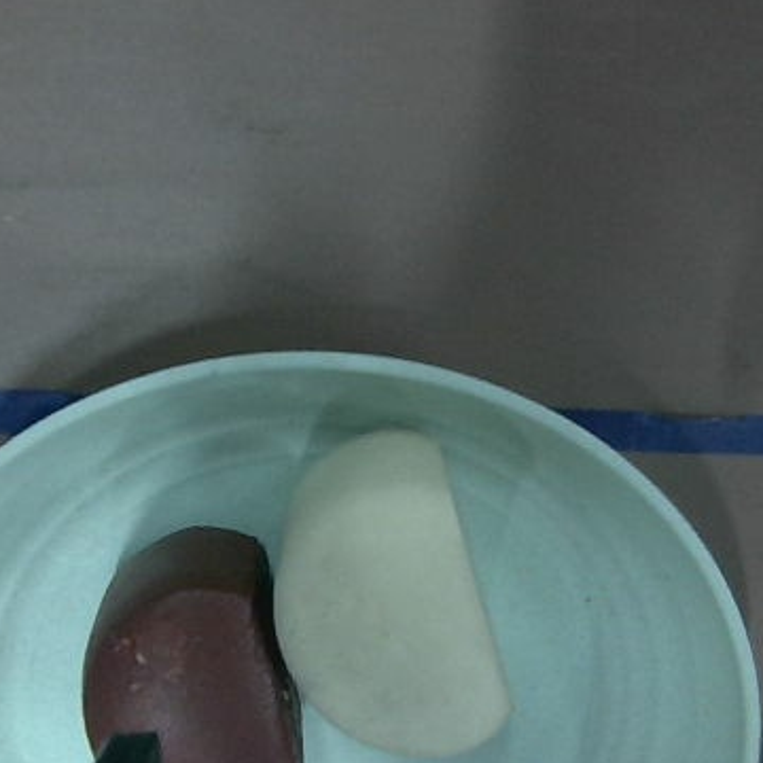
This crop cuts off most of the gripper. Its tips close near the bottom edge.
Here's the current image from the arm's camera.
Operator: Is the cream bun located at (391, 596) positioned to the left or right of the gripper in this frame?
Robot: Left.
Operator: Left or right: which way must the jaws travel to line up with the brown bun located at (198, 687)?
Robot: Left.
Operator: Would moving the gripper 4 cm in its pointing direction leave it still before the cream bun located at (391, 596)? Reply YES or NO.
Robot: NO.
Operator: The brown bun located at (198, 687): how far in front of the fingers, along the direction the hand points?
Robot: 2.9 cm.
